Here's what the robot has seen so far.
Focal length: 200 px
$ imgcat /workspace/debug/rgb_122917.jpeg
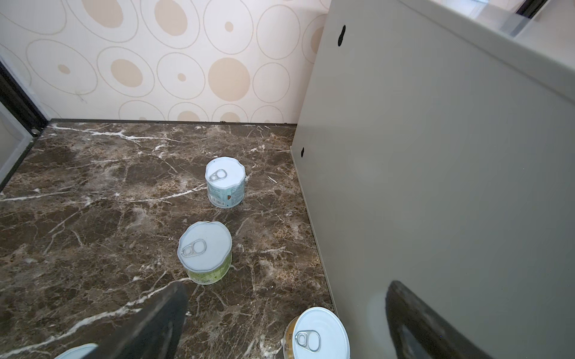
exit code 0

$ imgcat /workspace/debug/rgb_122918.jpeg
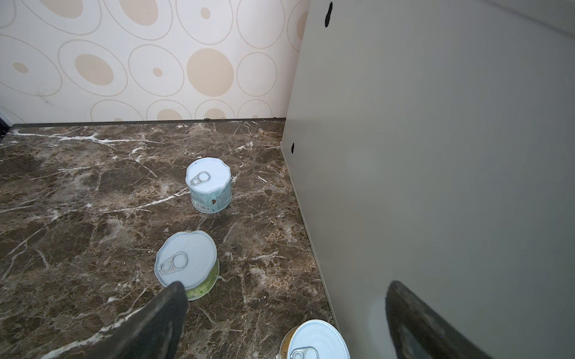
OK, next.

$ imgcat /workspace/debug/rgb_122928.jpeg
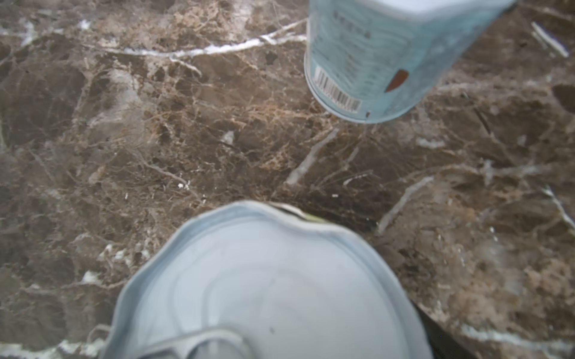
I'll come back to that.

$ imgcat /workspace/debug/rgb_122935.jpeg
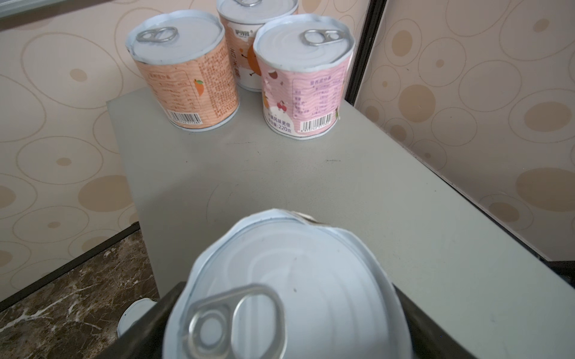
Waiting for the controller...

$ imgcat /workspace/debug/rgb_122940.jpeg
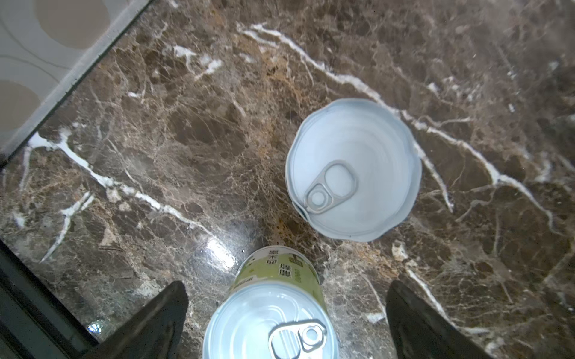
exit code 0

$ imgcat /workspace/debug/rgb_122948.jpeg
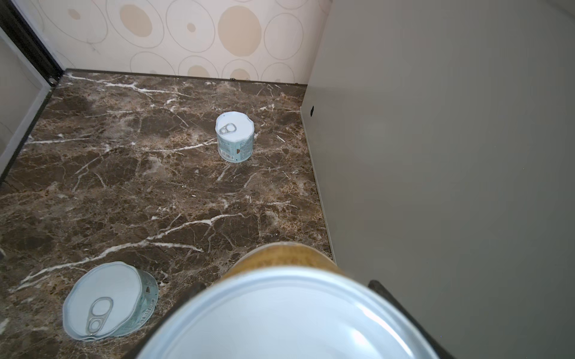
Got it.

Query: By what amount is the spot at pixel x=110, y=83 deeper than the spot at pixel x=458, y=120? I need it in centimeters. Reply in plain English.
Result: It's 31.5 cm deeper.
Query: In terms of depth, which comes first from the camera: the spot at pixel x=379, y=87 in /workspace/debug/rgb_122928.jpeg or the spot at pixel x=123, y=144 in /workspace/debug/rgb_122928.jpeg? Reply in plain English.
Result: I'd say the spot at pixel x=379, y=87 in /workspace/debug/rgb_122928.jpeg.
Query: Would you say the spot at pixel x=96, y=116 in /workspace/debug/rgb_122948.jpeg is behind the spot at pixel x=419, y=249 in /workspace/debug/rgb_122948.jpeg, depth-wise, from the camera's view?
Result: yes
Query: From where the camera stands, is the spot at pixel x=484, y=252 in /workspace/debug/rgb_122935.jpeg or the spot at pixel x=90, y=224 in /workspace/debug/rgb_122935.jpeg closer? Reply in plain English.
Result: The spot at pixel x=484, y=252 in /workspace/debug/rgb_122935.jpeg is nearer.
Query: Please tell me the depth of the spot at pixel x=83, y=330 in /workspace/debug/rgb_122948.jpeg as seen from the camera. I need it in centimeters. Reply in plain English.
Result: Roughly 21.4 cm from the viewpoint.
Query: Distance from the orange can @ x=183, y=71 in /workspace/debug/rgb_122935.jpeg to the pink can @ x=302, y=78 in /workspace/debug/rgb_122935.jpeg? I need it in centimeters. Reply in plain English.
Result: About 8.5 cm, straight-line.
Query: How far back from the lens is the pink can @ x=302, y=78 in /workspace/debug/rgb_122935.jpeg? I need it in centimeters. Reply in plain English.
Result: It's about 13.6 cm away.
